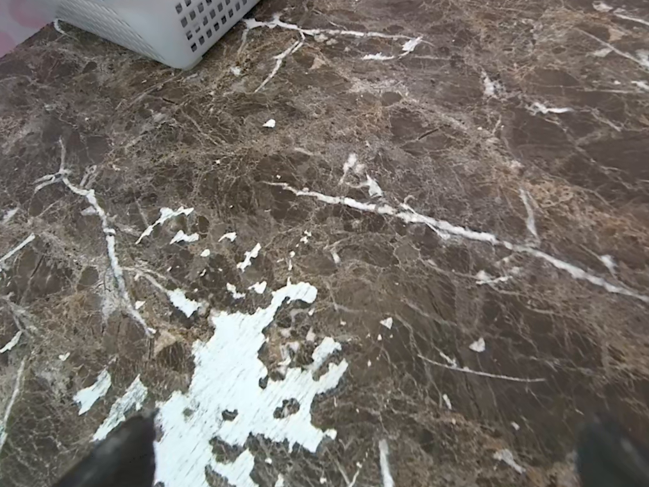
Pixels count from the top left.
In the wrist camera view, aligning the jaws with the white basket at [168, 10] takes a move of 154 millimeters left and 52 millimeters up.
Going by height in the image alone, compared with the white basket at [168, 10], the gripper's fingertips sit lower.
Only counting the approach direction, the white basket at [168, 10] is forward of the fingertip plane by 316 millimeters.
